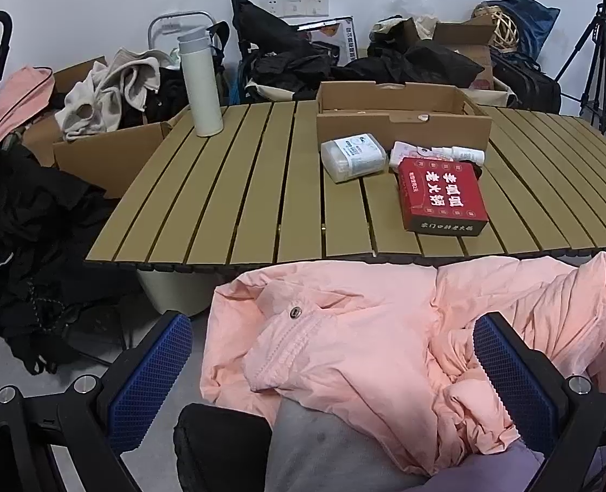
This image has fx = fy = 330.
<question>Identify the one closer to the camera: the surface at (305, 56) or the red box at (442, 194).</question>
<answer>the red box at (442, 194)</answer>
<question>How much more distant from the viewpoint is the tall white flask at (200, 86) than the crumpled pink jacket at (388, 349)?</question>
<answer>roughly 32.5 cm</answer>
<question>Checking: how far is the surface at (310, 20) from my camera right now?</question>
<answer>roughly 102.8 cm</answer>
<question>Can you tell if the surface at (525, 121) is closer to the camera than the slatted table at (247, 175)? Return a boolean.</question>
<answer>false</answer>
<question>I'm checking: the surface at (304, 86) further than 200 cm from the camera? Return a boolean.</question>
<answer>false</answer>
